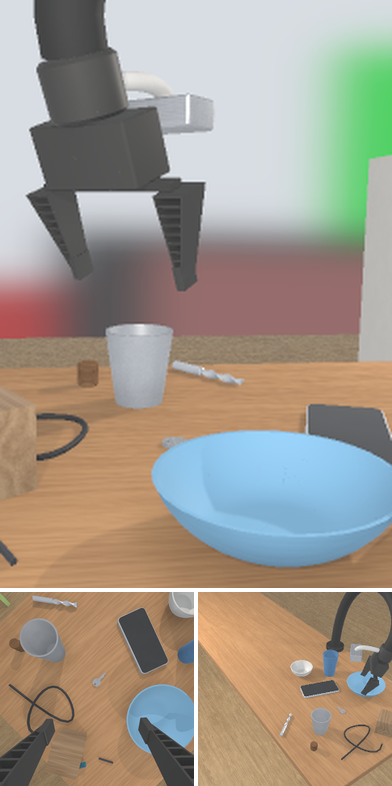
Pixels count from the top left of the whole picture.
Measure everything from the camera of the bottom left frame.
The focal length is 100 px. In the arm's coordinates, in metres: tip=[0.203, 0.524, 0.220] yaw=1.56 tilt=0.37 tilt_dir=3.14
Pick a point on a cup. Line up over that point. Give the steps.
Cup: at (42, 640)
Spot straight below the gripper: (96, 704)
Gap right in the image ≈ -0.122 m
Gap up in the image ≈ 0.148 m
Image right, in the arm's axes = (cos(yaw), sin(yaw)) = (cos(1.56), sin(1.56)) = (0.011, 1.000)
Image up, in the arm's axes = (-sin(yaw), cos(yaw)) = (-1.000, 0.011)
Move = gap right × image right + gap up × image up = -0.122 × (0.011, 1.000) + 0.148 × (-1.000, 0.011) = (-0.149, -0.120) m
New position = tip + move = (0.203, 0.524) + (-0.149, -0.120) = (0.054, 0.404) m
Distance to move = √((-0.149)² + (-0.120)²) = 0.191 m
Lined up already (within 0.02 m)? 0.191 ≥ 0.02, so no
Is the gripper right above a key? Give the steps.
Key: at (98, 680)
Spot straight below the gripper: (96, 704)
Gap right in the image ≈ 0.004 m
Gap up in the image ≈ 0.059 m
Image right, in the arm's axes = (cos(yaw), sin(yaw)) = (cos(1.56), sin(1.56)) = (0.011, 1.000)
Image up, in the arm's axes = (-sin(yaw), cos(yaw)) = (-1.000, 0.011)
Move = gap right × image right + gap up × image up = 0.004 × (0.011, 1.000) + 0.059 × (-1.000, 0.011) = (-0.059, 0.005) m
New position = tip + move = (0.203, 0.524) + (-0.059, 0.005) = (0.144, 0.529) m
Distance to move = √((-0.059)² + 0.005²) = 0.059 m
Lined up (within 0.02 m)? 0.059 ≥ 0.02, so no
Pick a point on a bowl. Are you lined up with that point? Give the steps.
Bowl: at (162, 714)
Spot straight below the gripper: (96, 704)
Gap right in the image ≈ 0.167 m
Gap up in the image ≈ -0.027 m
Image right, in the arm's axes = (cos(yaw), sin(yaw)) = (cos(1.56), sin(1.56)) = (0.011, 1.000)
Image up, in the arm's axes = (-sin(yaw), cos(yaw)) = (-1.000, 0.011)
Move = gap right × image right + gap up × image up = 0.167 × (0.011, 1.000) + (-0.027) × (-1.000, 0.011) = (0.029, 0.167) m
New position = tip + move = (0.203, 0.524) + (0.029, 0.167) = (0.232, 0.691) m
Distance to move = √(0.029² + 0.167²) = 0.169 m
Lined up (within 0.02 m)? 0.169 ≥ 0.02, so no
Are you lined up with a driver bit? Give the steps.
Driver bit: at (105, 760)
Spot straight below the gripper: (96, 704)
Gap right in the image ≈ 0.022 m
Gap up in the image ≈ -0.143 m
Image right, in the arm's axes = (cos(yaw), sin(yaw)) = (cos(1.56), sin(1.56)) = (0.011, 1.000)
Image up, in the arm's axes = (-sin(yaw), cos(yaw)) = (-1.000, 0.011)
Move = gap right × image right + gap up × image up = 0.022 × (0.011, 1.000) + (-0.143) × (-1.000, 0.011) = (0.143, 0.020) m
New position = tip + move = (0.203, 0.524) + (0.143, 0.020) = (0.346, 0.544) m
Distance to move = √(0.143² + 0.020²) = 0.144 m
Lined up (within 0.02 m)? 0.144 ≥ 0.02, so no
